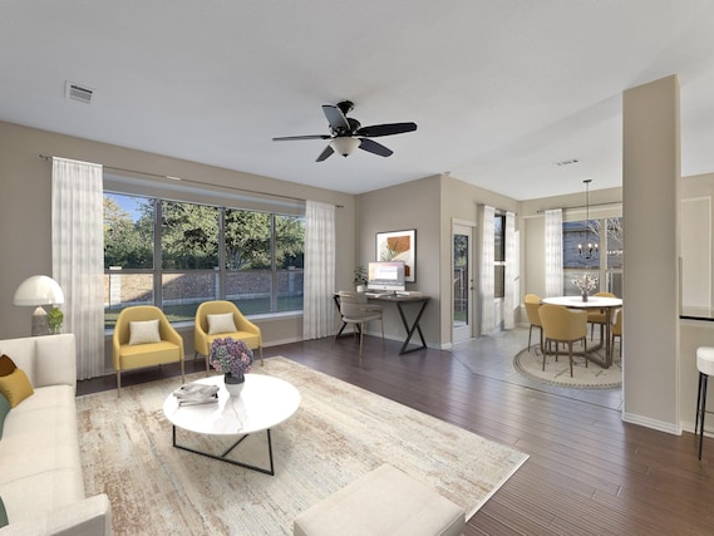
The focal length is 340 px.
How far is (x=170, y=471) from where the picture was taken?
7.04 feet

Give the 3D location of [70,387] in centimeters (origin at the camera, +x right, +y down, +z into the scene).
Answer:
(-232, 97, 266)

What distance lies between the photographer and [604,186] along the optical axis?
6209 mm

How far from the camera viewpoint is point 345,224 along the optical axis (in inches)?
262

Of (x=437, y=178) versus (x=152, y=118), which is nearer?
(x=152, y=118)

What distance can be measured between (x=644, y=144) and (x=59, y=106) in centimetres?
513

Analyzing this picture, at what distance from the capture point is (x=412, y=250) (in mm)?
5804

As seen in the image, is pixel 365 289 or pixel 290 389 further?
pixel 365 289

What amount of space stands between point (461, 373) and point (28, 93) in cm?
515

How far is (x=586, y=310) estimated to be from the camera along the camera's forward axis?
468cm

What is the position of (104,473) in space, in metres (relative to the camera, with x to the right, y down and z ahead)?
(-1.61, 1.31, 2.10)

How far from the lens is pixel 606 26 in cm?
212

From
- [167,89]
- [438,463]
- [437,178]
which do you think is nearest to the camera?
[438,463]

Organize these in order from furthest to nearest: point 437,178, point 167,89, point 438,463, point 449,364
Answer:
point 437,178 > point 449,364 > point 167,89 > point 438,463

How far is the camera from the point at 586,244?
6.83 m

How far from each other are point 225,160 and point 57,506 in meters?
4.13

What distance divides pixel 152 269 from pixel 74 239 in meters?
0.97

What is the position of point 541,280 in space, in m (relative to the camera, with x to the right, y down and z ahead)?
(3.98, 0.27, 7.41)

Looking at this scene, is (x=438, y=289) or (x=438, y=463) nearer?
(x=438, y=463)

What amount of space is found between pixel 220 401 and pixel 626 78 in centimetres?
400

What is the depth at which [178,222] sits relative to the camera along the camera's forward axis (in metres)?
4.94

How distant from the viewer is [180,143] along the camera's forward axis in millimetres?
3966

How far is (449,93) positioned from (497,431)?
111 inches
